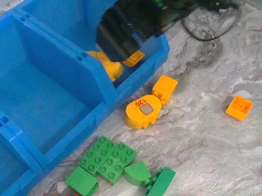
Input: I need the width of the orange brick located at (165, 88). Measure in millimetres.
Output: Just about 34 millimetres.
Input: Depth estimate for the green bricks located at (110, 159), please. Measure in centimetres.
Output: Roughly 43.4 centimetres.
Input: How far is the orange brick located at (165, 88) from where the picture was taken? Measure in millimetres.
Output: About 483 millimetres.
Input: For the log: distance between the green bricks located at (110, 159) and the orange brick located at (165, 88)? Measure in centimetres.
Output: It's about 16.1 centimetres.
